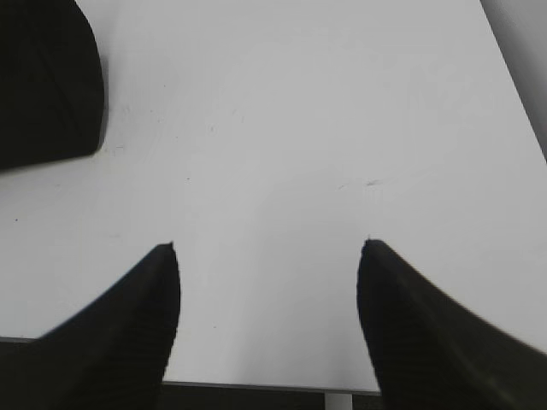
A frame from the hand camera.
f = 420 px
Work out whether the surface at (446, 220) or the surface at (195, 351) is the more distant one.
The surface at (446, 220)
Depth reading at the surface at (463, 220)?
37.0 centimeters
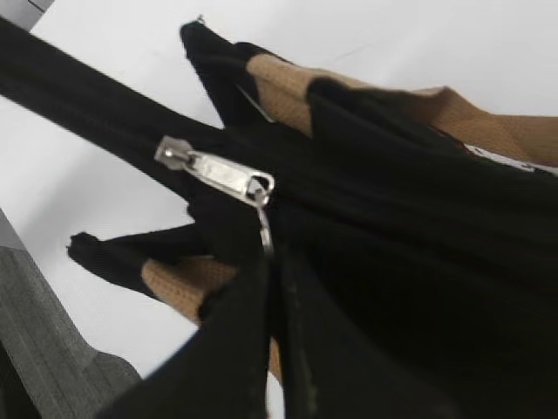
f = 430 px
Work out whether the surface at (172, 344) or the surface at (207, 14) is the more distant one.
The surface at (207, 14)
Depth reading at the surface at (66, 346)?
128.4 centimeters
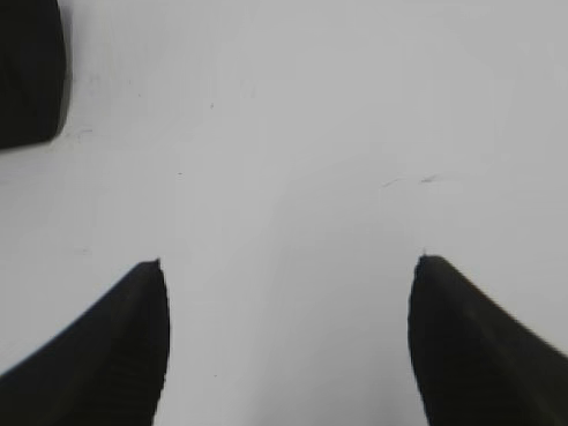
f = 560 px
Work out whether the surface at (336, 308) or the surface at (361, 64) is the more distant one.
The surface at (361, 64)
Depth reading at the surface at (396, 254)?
35.8 centimeters
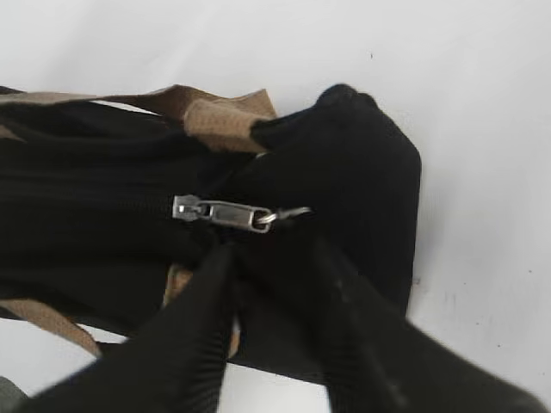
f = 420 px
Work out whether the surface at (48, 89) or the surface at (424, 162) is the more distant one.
The surface at (48, 89)
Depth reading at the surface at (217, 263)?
10.4 centimeters
